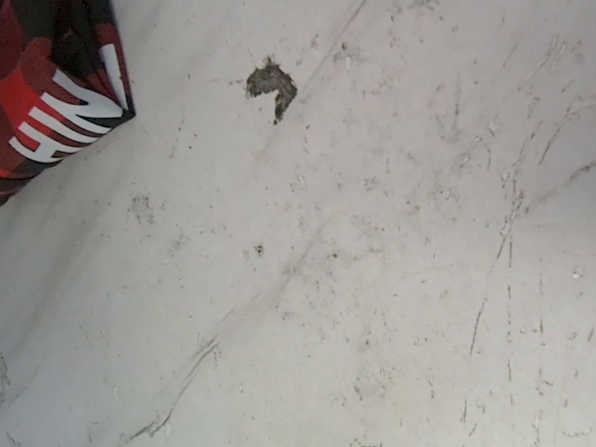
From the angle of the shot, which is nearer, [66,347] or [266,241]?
[266,241]

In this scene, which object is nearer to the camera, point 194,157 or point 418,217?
point 418,217

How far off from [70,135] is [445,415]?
264 millimetres

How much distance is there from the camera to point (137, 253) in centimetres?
32.7

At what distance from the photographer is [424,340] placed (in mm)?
190

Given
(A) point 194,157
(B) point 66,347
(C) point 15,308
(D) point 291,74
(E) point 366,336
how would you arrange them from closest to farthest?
1. (E) point 366,336
2. (D) point 291,74
3. (A) point 194,157
4. (B) point 66,347
5. (C) point 15,308

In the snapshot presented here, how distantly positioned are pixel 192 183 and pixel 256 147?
5.2 cm

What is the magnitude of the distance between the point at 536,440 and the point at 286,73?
18.3 cm

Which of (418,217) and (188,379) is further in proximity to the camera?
(188,379)

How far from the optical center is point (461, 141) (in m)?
0.176

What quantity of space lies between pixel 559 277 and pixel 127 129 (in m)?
0.262

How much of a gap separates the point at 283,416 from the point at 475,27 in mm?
190

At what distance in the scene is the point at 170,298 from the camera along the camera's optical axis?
0.308m

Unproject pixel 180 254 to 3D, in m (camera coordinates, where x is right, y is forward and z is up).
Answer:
(-0.060, 0.299, -0.018)

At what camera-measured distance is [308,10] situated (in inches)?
8.93

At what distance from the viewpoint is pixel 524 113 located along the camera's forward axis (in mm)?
159

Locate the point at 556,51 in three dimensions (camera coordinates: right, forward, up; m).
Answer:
(0.087, 0.150, 0.055)

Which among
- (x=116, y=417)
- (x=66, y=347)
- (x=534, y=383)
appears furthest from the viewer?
(x=66, y=347)

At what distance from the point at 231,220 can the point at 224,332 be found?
0.185ft

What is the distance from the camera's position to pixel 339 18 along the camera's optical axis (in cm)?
21.5

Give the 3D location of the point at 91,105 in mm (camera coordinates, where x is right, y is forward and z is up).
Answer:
(-106, 316, 59)

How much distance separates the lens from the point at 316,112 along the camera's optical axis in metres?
0.226

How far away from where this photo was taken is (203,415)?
29.3 cm
